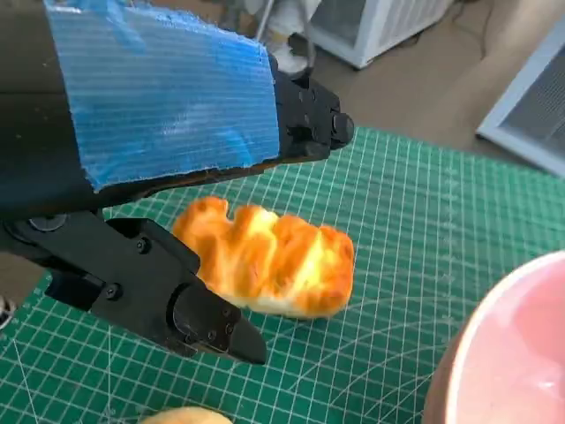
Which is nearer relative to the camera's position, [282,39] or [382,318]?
[382,318]

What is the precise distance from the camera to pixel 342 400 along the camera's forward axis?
0.194m

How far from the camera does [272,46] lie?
3.801 ft

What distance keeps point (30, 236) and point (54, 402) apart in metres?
0.173

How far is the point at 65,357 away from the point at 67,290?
15.9cm

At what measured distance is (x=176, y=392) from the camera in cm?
19.1

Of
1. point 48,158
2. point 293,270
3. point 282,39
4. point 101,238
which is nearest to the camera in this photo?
point 48,158

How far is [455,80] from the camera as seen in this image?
1.374 m

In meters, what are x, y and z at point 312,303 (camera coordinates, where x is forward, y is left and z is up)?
(0.191, -0.017, -0.049)

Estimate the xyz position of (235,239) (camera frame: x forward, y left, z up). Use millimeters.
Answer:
(198, 26, -15)

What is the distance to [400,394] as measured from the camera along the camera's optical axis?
0.197 meters

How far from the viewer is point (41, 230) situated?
0.063 m

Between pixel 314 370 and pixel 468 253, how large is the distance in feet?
0.465

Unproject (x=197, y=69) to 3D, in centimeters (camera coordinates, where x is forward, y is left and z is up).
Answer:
(6.6, 1.6, 2.8)

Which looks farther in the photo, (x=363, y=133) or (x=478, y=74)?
(x=478, y=74)

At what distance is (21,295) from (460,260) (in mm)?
292

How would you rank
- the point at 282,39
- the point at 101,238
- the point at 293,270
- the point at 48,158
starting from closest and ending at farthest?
1. the point at 48,158
2. the point at 101,238
3. the point at 293,270
4. the point at 282,39

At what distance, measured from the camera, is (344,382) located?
199 mm

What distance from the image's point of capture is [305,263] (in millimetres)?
194

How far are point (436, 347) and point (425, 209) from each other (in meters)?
0.105

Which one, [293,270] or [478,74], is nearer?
[293,270]

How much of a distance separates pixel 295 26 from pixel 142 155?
1.267 metres

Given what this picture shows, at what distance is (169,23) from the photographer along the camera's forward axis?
0.061 m
